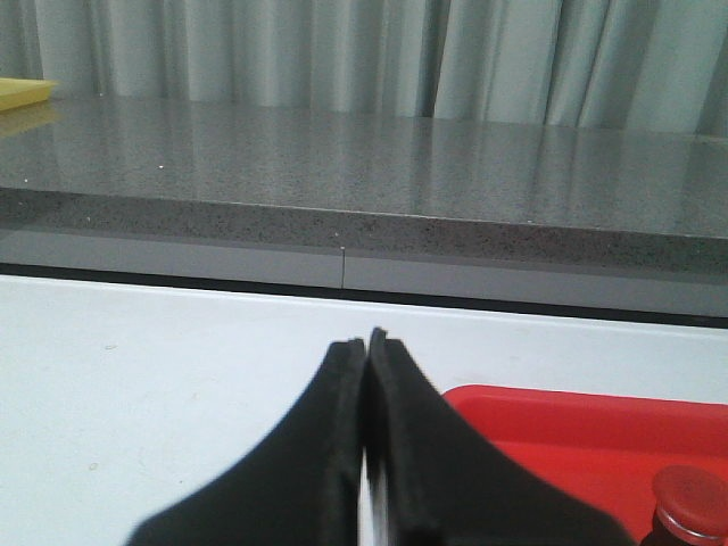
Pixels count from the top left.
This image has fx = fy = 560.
In camera coordinates, point (414, 41) has a depth of 106 cm.
Of the pair point (385, 344) and point (224, 82), the one farther out is point (224, 82).
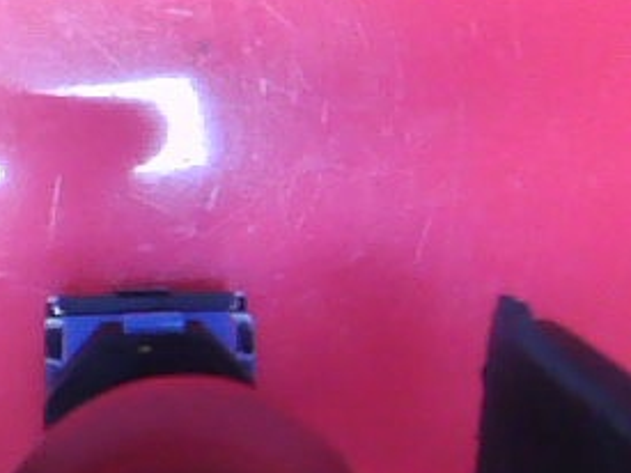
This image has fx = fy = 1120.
In camera coordinates, point (216, 256) has a depth of 18 cm.
Of the pair point (102, 398) and point (574, 19), the one farther out is point (574, 19).
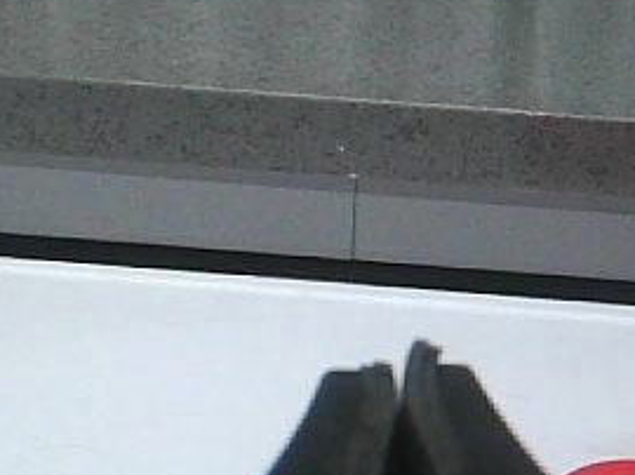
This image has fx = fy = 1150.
In camera coordinates, point (243, 273) has a depth of 60 cm.
Of the pair point (485, 379) and point (161, 34), the one farther out is point (161, 34).
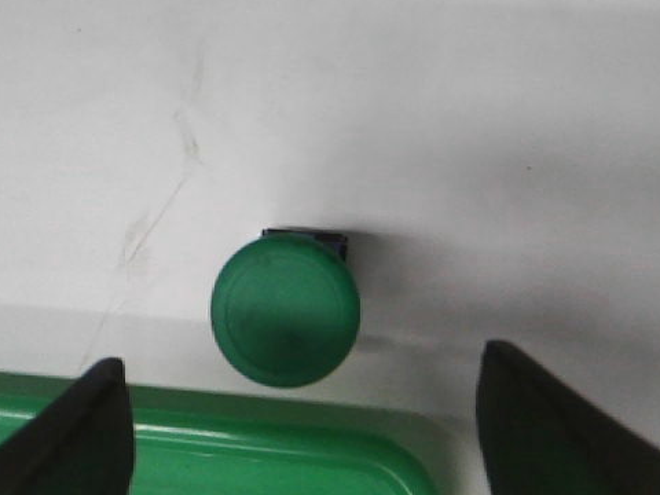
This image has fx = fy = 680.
In camera coordinates, point (239, 347) has a depth of 17 cm.
